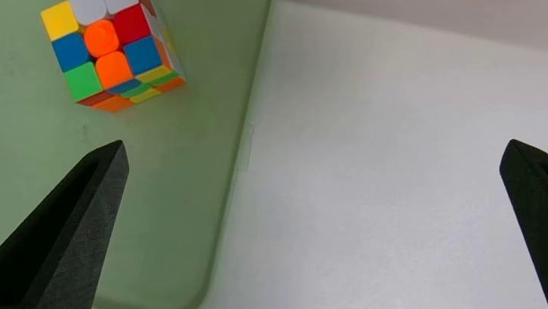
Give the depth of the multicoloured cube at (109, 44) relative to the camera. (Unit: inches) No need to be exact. Roughly 11 inches from the viewpoint.
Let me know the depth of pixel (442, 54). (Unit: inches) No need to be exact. Looks like 13 inches.
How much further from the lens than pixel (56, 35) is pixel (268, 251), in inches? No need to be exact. Depth difference is 2 inches.
